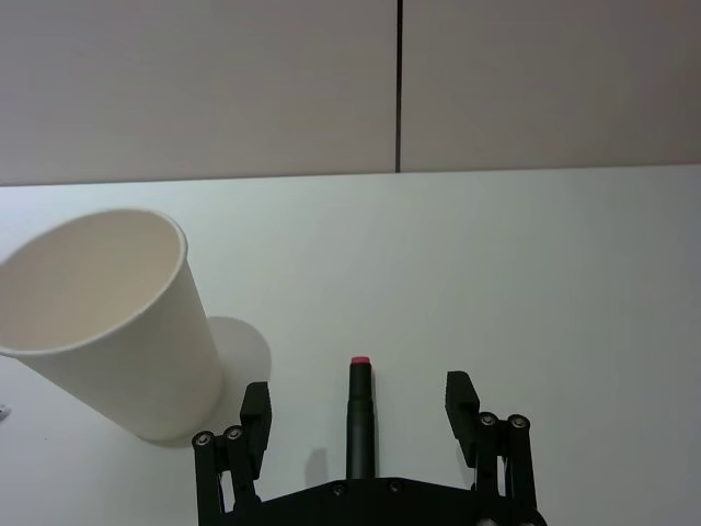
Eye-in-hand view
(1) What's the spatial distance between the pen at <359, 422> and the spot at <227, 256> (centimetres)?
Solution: Roughly 19 centimetres in a straight line.
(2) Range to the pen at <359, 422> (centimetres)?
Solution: The camera is 25 centimetres from the pen at <359, 422>.
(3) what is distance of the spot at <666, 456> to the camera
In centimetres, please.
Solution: 24 centimetres or so.
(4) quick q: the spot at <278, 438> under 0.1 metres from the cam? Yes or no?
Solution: no
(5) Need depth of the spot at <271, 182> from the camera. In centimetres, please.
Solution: Looks like 44 centimetres.
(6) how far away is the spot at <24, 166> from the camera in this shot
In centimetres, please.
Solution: That's 45 centimetres.
